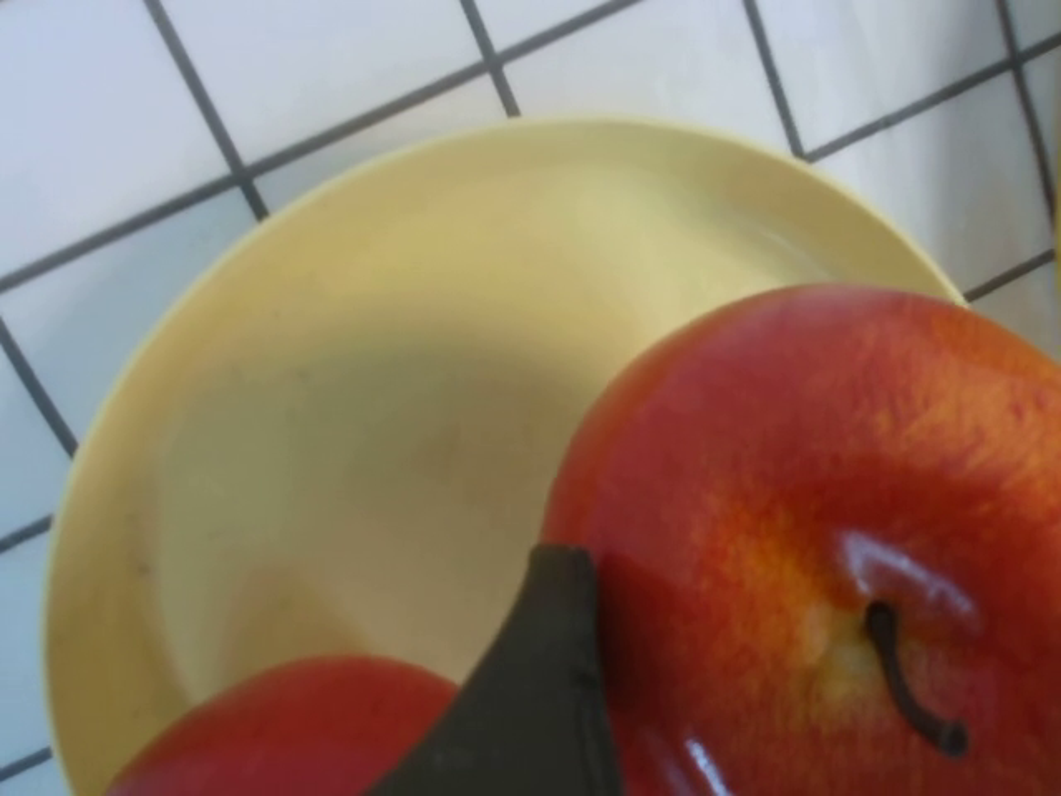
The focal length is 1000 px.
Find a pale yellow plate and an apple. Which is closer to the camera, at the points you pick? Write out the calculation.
Pale yellow plate: at (315, 468), depth ~ 20.2 cm
Apple: at (808, 493), depth ~ 10.1 cm
Comparison: 10.1 < 20.2
Closer: apple
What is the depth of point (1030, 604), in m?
0.096
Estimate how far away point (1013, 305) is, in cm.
21.8
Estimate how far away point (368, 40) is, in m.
0.189
